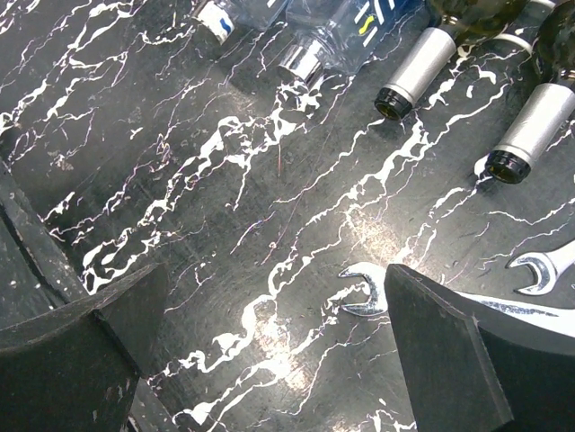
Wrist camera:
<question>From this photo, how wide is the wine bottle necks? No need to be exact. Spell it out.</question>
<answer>Twenty-eight millimetres</answer>
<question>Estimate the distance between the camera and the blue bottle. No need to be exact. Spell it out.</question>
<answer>Two hundred ninety-three millimetres</answer>
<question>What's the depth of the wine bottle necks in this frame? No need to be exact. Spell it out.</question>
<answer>Two hundred sixty-five millimetres</answer>
